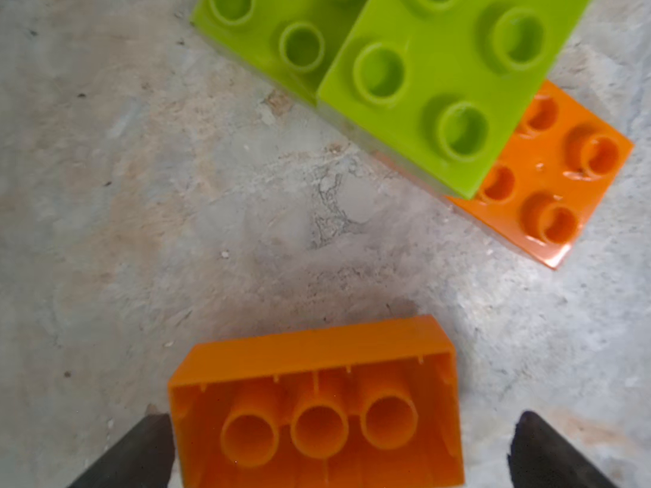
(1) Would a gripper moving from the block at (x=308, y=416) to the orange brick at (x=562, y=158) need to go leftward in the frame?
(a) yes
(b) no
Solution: b
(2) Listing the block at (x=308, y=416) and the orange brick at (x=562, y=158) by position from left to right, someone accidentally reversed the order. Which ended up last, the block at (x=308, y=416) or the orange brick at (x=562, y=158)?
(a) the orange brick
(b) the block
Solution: b
